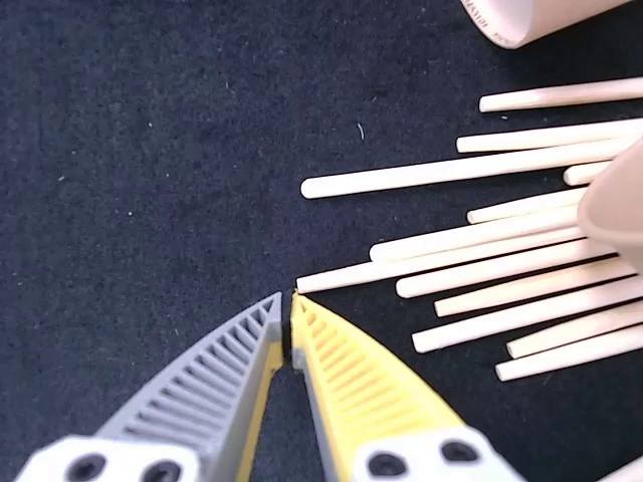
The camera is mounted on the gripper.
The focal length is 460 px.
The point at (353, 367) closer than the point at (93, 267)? Yes
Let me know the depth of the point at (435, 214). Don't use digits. Thirteen centimetres
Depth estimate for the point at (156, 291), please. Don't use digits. Thirteen centimetres
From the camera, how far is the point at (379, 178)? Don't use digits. Thirteen centimetres
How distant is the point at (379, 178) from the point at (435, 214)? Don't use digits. Two centimetres
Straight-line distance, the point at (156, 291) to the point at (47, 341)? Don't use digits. Four centimetres
